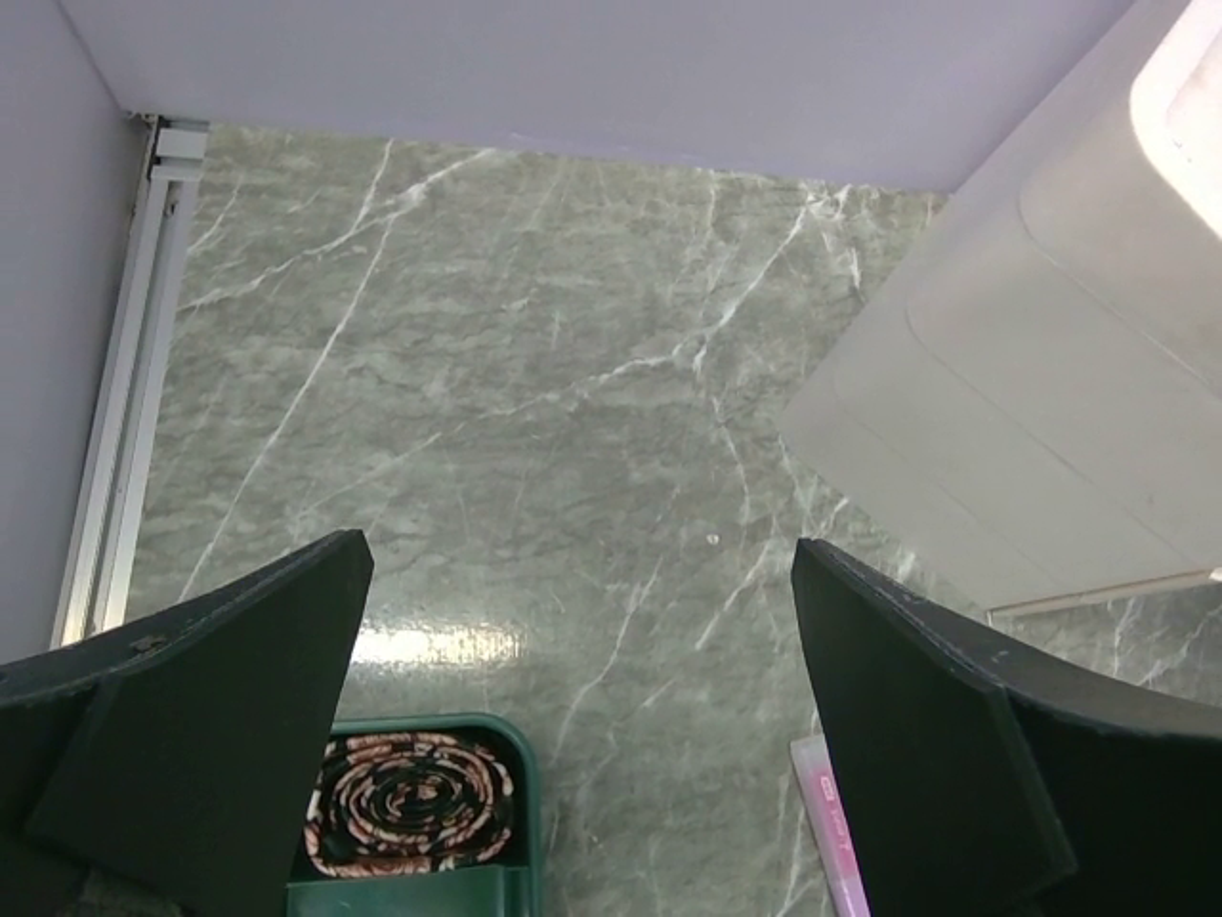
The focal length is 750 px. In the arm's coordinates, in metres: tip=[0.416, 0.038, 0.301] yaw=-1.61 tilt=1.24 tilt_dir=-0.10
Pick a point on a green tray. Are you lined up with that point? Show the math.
Green tray: at (506, 887)
Going straight down, the gripper lands at: (511, 673)
Error right in the picture ≈ 0.003 m
Error up in the picture ≈ -0.105 m
Picture right, in the arm's axes = (cos(yaw), sin(yaw)) = (cos(-1.61), sin(-1.61)) = (-0.039, -0.999)
Picture up, in the arm's axes = (-sin(yaw), cos(yaw)) = (0.999, -0.039)
Move = error right × picture right + error up × picture up = 0.003 × (-0.039, -0.999) + (-0.105) × (0.999, -0.039) = (-0.105, 0.001) m
Target = tip + move = (0.416, 0.038) + (-0.105, 0.001) = (0.311, 0.039) m
Distance to move = √((-0.105)² + 0.001²) = 0.105 m
Lined up (within 0.02 m)? 0.105 ≥ 0.02, so no
